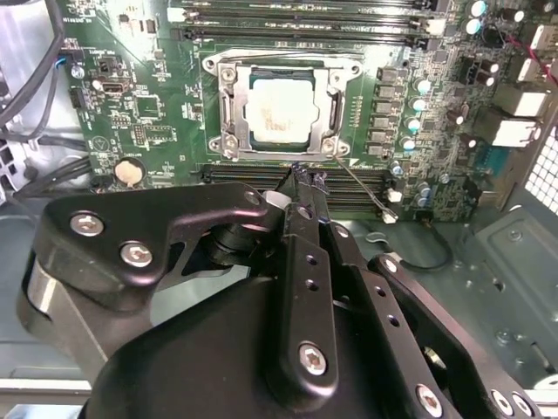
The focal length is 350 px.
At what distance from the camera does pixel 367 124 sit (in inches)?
9.56

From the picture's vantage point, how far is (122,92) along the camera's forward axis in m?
0.231

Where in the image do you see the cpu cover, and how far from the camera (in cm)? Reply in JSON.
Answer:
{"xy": [282, 62], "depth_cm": 21.8}

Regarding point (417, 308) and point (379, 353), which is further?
point (417, 308)

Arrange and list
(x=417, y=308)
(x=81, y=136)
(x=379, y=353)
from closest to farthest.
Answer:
(x=379, y=353)
(x=417, y=308)
(x=81, y=136)

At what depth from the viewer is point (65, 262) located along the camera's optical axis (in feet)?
0.213

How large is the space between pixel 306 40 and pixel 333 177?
0.099m

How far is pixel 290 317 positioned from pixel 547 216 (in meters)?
0.214

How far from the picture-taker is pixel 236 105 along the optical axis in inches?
9.04

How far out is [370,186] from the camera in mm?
268

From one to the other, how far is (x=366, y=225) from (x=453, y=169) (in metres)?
0.079

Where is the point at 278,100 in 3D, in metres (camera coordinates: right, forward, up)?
(0.001, 0.226, 0.070)

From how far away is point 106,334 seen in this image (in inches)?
2.51

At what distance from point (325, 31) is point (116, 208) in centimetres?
18.3

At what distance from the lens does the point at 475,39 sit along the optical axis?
0.698 feet

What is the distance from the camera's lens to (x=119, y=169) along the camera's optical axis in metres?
0.257

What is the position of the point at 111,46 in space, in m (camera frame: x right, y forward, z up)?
(-0.105, 0.216, 0.102)

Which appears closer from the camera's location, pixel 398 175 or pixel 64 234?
pixel 64 234

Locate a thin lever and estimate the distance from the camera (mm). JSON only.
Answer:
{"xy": [369, 193], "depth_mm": 269}
